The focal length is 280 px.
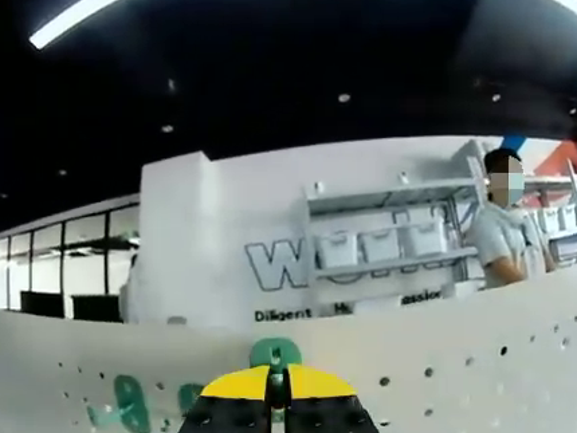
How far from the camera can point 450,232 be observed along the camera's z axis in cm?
226.0

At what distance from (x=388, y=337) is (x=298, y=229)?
2556 millimetres

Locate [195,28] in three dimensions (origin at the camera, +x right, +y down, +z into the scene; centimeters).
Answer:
(-57.2, -120.6, 144.9)

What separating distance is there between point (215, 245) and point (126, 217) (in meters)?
1.714

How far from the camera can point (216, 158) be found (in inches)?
115.94

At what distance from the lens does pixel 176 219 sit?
8.435ft

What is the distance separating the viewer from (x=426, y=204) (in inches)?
101.88

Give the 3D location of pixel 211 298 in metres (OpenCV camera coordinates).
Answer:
(-0.705, 0.746, 2.461)

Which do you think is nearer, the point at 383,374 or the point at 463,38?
the point at 383,374

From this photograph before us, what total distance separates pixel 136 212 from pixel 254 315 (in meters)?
2.196

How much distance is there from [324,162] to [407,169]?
2.811ft

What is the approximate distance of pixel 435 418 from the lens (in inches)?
4.50

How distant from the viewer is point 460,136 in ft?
8.942

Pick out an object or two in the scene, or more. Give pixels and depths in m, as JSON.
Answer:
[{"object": "green plastic hook assembly", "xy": [275, 355], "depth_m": 0.122}]

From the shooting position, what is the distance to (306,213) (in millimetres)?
2058

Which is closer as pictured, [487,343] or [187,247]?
[487,343]

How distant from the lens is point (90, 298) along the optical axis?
9.814ft

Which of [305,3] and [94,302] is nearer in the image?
[305,3]
